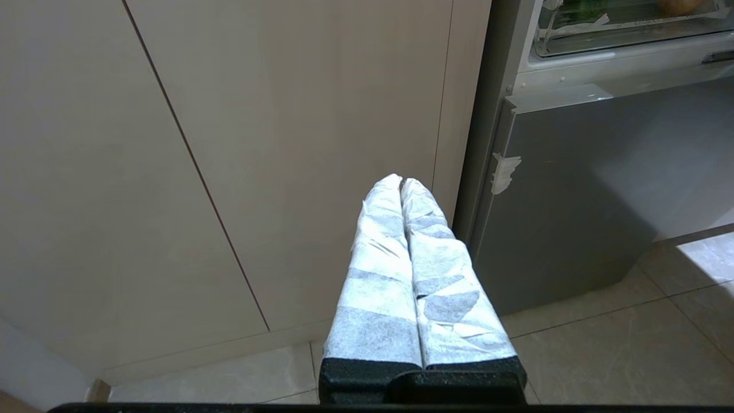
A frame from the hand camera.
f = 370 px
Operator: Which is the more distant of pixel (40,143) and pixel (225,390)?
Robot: pixel (225,390)
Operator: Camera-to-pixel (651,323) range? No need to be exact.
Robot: around 1204 millimetres
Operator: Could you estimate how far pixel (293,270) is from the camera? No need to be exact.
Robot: around 919 millimetres
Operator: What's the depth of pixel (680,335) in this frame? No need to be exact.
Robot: around 1173 millimetres
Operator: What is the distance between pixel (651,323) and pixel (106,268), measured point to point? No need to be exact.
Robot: around 1544 millimetres
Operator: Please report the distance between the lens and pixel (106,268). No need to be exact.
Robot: around 758 millimetres
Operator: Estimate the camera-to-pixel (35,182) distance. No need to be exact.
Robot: around 589 millimetres
